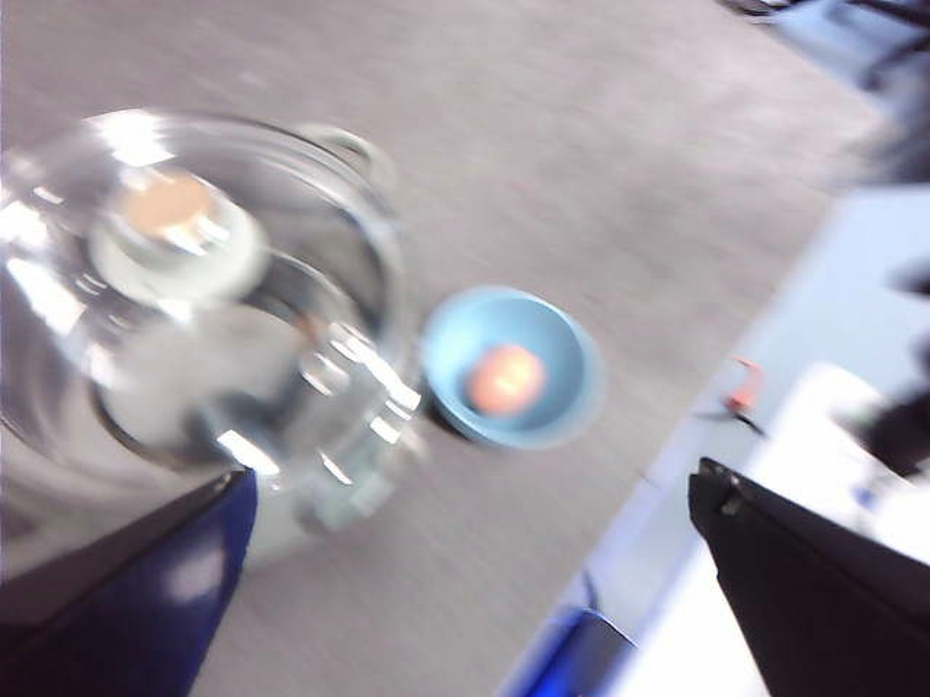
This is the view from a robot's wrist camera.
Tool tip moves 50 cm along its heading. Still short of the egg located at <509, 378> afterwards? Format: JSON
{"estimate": false}
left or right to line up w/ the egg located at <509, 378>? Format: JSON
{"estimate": "right"}
